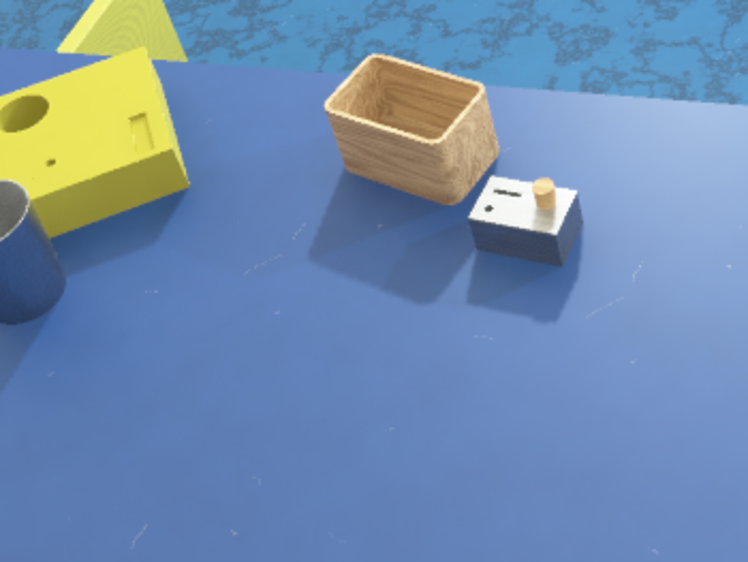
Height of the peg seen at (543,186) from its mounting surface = 1.8 cm
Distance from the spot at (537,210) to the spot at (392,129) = 14.6 cm
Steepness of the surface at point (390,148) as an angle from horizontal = 90 deg
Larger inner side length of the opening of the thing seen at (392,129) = 11.8 cm
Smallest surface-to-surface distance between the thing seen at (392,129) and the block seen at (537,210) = 3.5 cm
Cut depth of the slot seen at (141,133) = 0.5 cm
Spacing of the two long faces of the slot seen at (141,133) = 1.7 cm
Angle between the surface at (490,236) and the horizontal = 90 deg
